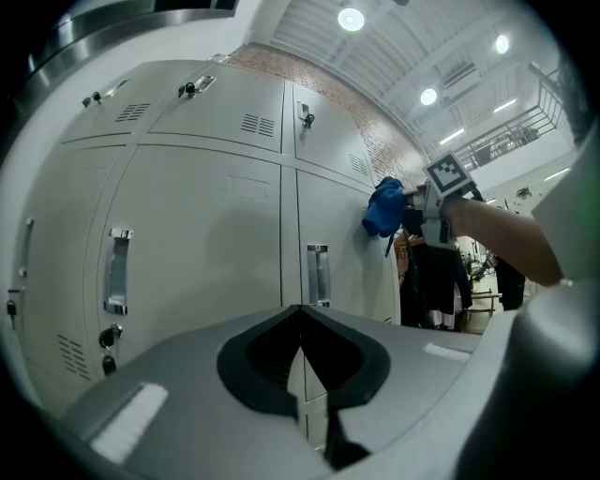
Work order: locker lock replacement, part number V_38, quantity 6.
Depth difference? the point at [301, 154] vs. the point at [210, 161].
0.092m.

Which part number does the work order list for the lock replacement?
The work order lists part number V_38.

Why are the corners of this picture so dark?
Wide-angle lens vignetting

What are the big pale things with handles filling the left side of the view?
Metal lockers or cabinets

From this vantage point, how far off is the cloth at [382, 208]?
0.258m.

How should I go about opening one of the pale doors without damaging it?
Make sure it is unlocked, then pull gently and steadily on its handle.

